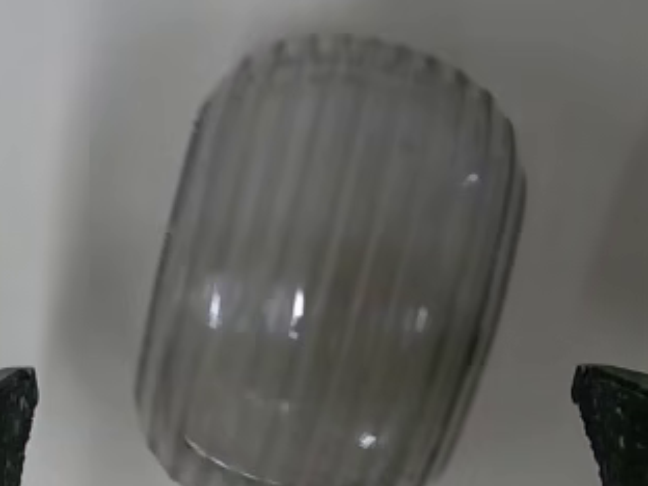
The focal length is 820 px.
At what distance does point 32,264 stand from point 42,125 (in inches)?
0.72

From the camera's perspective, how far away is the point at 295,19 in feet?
0.34

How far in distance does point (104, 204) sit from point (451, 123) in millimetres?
44

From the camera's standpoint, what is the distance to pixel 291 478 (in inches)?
3.64

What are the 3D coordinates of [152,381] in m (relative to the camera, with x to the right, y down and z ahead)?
(-0.021, 0.017, 0.098)

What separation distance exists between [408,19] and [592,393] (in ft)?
0.16

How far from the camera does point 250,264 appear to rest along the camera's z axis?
3.65 inches

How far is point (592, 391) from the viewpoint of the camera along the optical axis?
93mm

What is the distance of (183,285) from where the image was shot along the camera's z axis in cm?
9.6

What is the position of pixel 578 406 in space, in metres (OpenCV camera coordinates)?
(0.031, 0.020, 0.101)

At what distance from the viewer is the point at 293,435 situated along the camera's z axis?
9.2 centimetres

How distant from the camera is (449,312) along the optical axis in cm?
9.4

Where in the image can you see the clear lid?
[331,281]

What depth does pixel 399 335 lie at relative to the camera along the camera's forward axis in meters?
0.09

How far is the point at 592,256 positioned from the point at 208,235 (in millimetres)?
46
